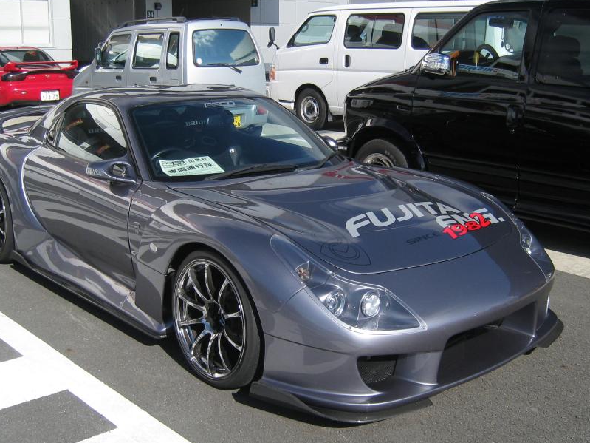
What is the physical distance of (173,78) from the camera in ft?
40.4

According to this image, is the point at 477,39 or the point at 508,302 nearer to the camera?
the point at 508,302

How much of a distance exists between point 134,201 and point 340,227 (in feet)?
4.19

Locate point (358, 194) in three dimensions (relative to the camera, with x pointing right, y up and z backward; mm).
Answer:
(349, 150, -4387)

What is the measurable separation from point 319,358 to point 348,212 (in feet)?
3.06

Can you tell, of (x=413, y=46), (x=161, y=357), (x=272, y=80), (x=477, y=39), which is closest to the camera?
(x=161, y=357)

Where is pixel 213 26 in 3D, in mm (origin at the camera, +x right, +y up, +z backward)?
(-1290, 3086, -12735)

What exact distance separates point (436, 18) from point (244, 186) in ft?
25.4

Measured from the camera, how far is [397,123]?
7.20m

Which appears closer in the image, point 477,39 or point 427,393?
point 427,393

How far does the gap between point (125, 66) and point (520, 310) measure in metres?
10.3

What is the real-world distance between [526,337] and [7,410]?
8.32 feet

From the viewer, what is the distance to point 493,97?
6.52 m

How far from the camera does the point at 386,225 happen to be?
3.97 m

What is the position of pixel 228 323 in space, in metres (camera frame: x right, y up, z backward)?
(-0.32, -0.50, -3.90)

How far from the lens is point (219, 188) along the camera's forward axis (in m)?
4.40

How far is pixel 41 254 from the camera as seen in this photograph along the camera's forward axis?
212 inches

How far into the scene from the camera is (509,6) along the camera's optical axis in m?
6.59

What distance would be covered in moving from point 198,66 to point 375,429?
9.40 meters

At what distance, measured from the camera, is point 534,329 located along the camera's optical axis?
155 inches

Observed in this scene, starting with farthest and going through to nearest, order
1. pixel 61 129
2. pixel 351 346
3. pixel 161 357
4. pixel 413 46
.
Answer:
pixel 413 46, pixel 61 129, pixel 161 357, pixel 351 346

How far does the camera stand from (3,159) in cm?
589

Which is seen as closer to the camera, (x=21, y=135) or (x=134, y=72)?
(x=21, y=135)
